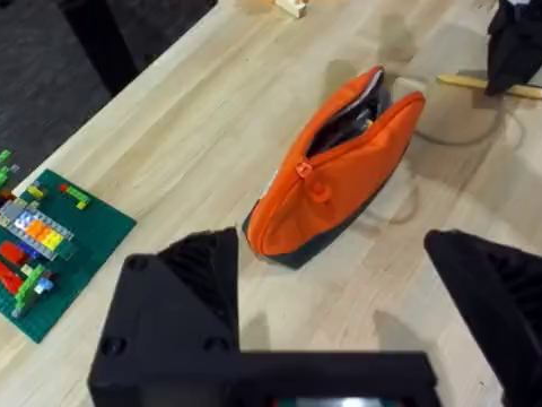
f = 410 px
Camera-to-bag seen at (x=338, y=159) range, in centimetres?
37.4 centimeters
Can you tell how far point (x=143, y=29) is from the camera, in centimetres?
205.9 centimeters
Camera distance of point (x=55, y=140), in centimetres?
173.4 centimeters
